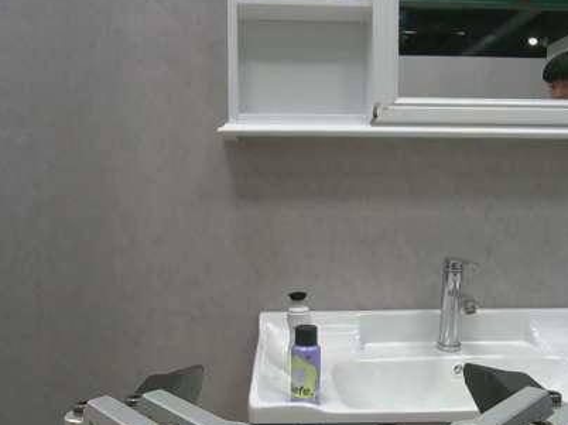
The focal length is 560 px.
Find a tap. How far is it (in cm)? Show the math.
Position in the image: (455, 304)
Opposite edges: (453, 351), (460, 261)
Apparent size = sqrt((460 - 453)^2 + (351 - 261)^2) = 90 px
True size ≈ 18.8 cm
Distance = focal length * true size / apparent size = 560 * 18.8 / 90 = 117.0 cm
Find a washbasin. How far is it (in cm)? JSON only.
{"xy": [403, 384], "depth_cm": 108.0}
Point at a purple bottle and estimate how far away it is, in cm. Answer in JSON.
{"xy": [304, 362], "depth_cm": 80.9}
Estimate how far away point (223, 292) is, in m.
1.180
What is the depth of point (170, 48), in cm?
112.5
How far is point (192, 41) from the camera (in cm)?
112.6
